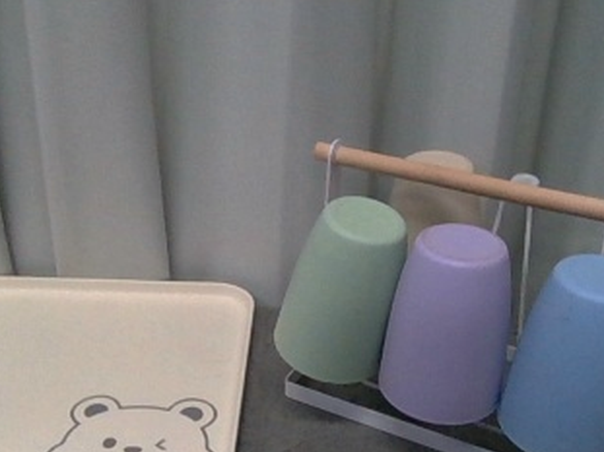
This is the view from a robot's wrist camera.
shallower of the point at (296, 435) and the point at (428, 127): point at (296, 435)
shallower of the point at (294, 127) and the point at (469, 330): point at (469, 330)
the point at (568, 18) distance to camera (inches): 24.9
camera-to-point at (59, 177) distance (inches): 25.1
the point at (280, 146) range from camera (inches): 24.8
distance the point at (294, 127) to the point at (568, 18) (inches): 9.1
